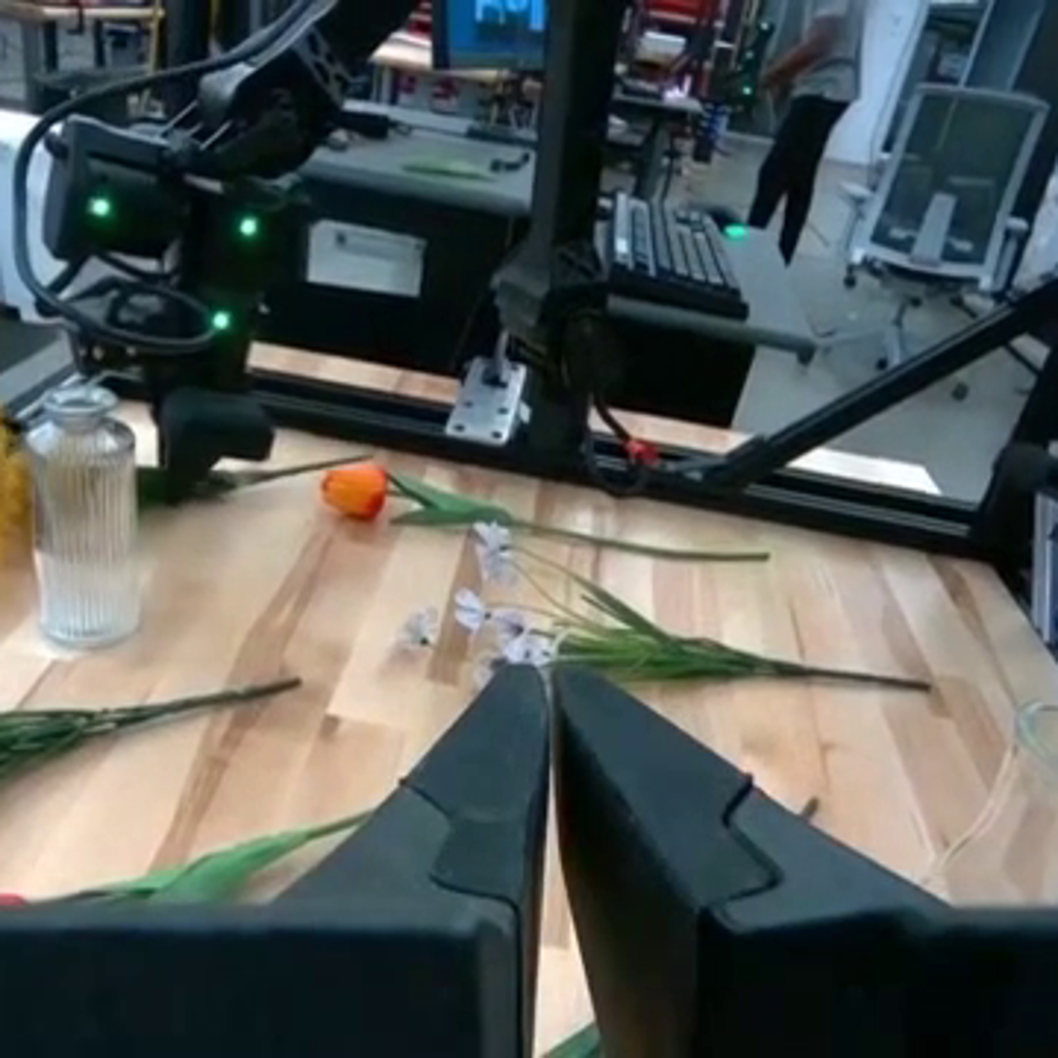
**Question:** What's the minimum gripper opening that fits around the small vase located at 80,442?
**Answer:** About 4.7 centimeters

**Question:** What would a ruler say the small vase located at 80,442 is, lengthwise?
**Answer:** About 13.8 centimeters

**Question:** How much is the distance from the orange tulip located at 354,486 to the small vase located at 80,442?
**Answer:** About 22.3 centimeters

